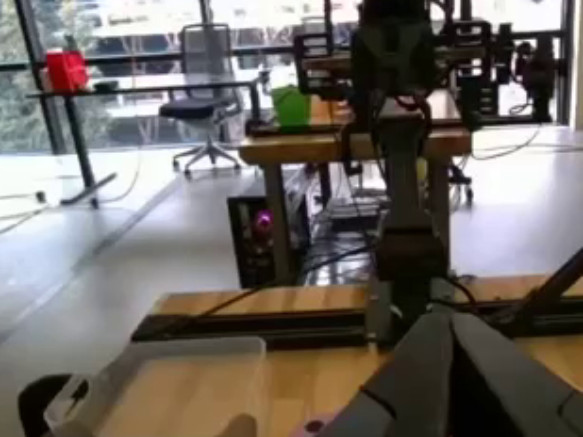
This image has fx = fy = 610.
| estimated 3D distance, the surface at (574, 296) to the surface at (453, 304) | 17 cm |
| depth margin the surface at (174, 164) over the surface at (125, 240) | 141 cm |
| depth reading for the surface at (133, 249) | 358 cm |
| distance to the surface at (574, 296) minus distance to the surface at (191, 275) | -235 cm |
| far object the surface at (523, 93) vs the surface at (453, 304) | The surface at (523, 93) |
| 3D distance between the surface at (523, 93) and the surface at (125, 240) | 248 cm |
